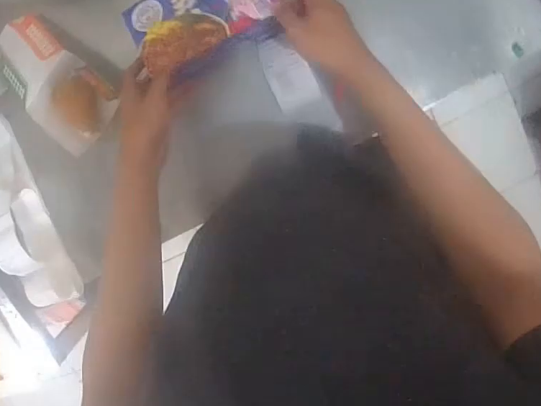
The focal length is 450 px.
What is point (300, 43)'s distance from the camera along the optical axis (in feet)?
1.36

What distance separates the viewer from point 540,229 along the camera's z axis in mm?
1494

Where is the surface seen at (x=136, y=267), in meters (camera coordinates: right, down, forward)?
(-0.134, 0.065, 0.429)

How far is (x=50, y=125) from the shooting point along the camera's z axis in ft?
1.86

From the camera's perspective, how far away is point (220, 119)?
2.061 feet

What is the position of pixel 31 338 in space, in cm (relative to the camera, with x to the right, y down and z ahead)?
(-46.4, 26.9, 75.2)

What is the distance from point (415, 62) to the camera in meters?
0.56

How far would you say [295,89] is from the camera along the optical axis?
0.54m

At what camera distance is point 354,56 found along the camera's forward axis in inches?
15.76

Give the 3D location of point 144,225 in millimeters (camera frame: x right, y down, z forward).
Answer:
(-129, 23, 442)

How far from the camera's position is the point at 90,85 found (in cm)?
55.6

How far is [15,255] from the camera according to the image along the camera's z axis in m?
0.57
